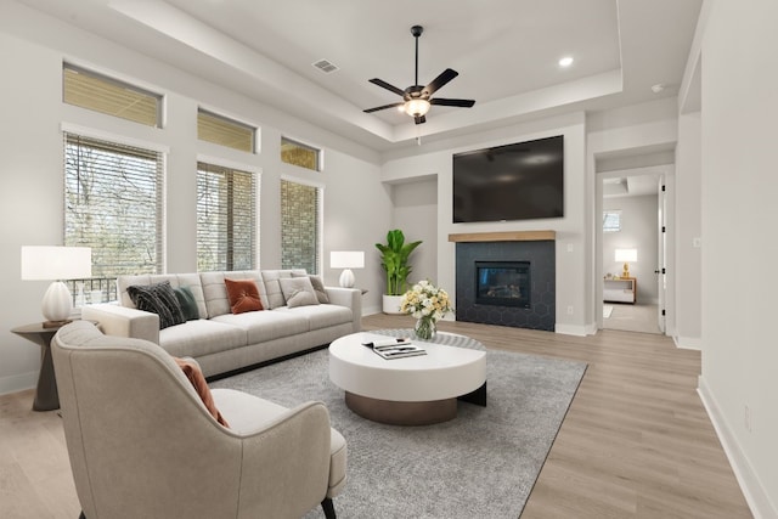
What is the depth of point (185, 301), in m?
3.586
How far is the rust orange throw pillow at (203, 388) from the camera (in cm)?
124.1
